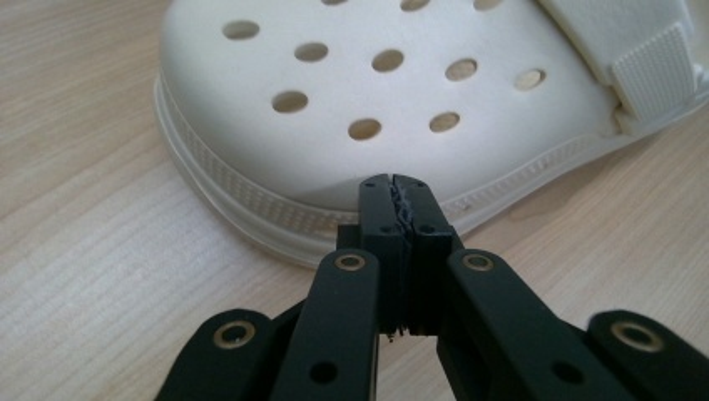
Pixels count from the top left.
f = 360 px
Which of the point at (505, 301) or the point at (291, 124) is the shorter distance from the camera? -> point at (505, 301)
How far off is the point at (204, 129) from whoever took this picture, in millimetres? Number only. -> 112
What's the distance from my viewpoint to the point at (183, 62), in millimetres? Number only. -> 111
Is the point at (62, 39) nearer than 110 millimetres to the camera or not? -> nope
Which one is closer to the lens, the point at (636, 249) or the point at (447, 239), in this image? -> point at (447, 239)
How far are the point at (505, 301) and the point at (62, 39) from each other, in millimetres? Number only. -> 197
